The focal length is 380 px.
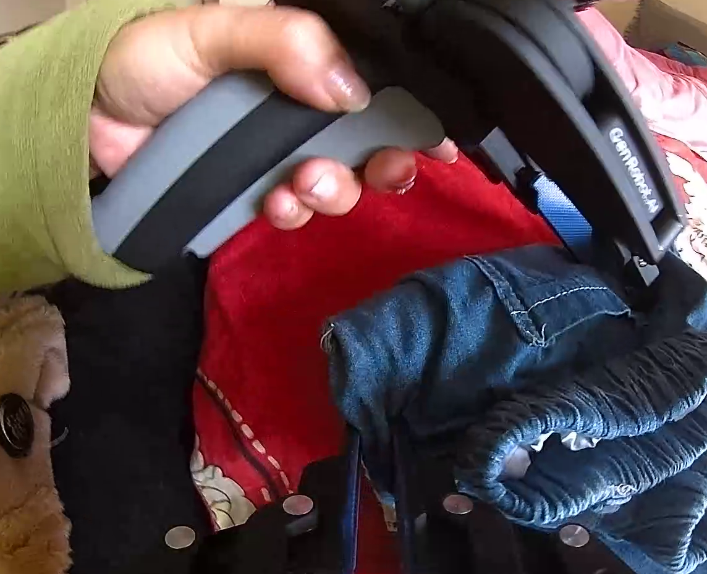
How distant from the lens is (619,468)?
8.6 centimetres

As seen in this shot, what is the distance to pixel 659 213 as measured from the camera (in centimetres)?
7.1

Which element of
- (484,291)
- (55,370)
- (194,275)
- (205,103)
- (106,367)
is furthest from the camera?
(194,275)

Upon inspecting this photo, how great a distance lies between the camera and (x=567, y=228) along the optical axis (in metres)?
0.148

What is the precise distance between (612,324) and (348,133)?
104 millimetres

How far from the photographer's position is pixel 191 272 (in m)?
0.207

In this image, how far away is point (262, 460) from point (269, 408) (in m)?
0.022

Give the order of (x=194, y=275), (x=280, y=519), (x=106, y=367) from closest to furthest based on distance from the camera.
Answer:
(x=280, y=519), (x=106, y=367), (x=194, y=275)

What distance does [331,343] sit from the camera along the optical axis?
0.369ft

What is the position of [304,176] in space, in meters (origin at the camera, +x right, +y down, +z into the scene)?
(-0.014, -0.031, 0.103)

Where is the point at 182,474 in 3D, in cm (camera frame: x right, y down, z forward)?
(-8.3, 8.6, 15.0)

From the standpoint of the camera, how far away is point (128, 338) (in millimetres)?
177

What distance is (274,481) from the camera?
138mm

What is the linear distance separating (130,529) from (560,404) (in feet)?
0.587

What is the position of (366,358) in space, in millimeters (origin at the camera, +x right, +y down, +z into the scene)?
(4, 20, 106)

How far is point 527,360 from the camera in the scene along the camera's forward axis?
0.335 ft

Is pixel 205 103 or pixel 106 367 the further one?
pixel 106 367

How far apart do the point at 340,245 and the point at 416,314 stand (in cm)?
9.0

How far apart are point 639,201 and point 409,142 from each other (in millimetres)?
66

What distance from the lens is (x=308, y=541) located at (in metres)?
0.065

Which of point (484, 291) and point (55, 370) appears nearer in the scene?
point (484, 291)

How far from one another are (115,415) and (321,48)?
17.5 cm
